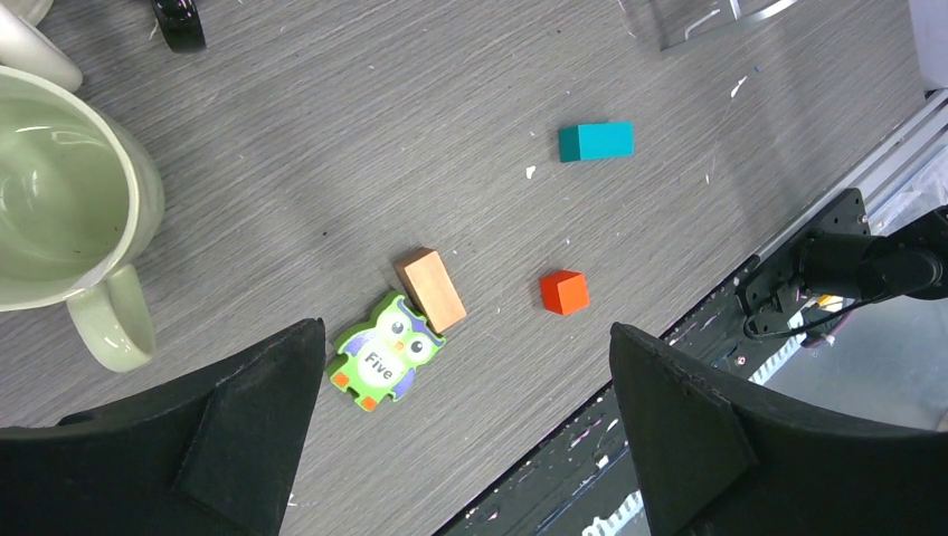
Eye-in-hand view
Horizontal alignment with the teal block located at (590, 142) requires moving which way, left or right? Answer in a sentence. To line up with the teal block located at (590, 142), the gripper must shift right.
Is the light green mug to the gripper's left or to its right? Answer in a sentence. To center on the light green mug, the arm must translate left.
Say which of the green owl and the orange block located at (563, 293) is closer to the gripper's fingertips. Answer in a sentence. From the fingertips, the nearer of the green owl and the orange block located at (563, 293) is the green owl.
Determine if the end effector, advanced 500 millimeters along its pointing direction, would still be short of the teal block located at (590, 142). No.
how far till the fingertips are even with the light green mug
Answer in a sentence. Projected onto the approach axis, the distance from the fingertips to the light green mug comes to 112 millimeters.
